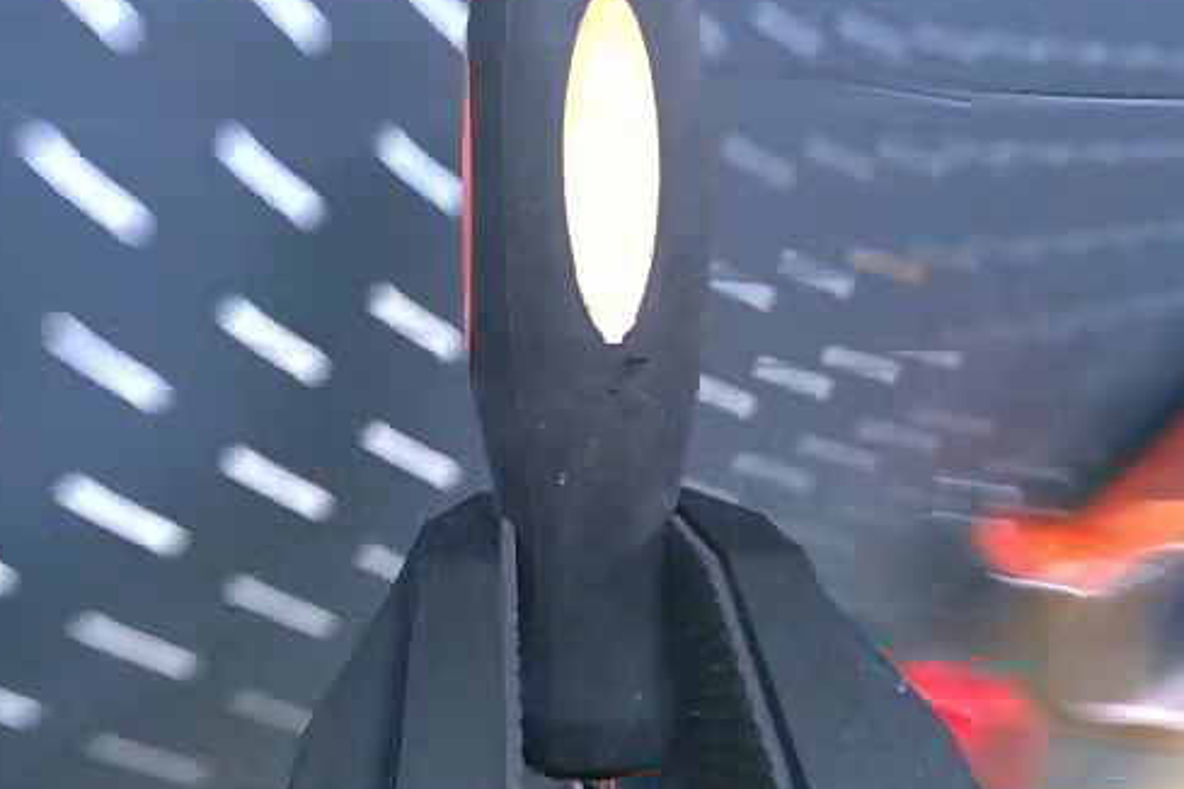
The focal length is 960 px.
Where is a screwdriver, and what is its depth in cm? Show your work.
Pixel: (584, 139)
Edges: (485, 439), (686, 439)
Size in pixels = 686 - 485 = 201 px
Actual size ~ 1.8 cm
Depth = focal length * actual size / size in pixels = 960 * 1.8 / 201 = 8.6 cm
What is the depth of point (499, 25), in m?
0.083
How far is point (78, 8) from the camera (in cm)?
11.6
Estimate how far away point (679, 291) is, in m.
0.085
